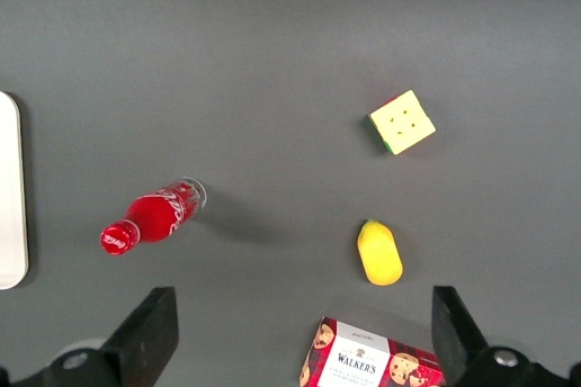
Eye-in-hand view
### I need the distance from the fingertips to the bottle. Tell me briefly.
33.1 centimeters, roughly.

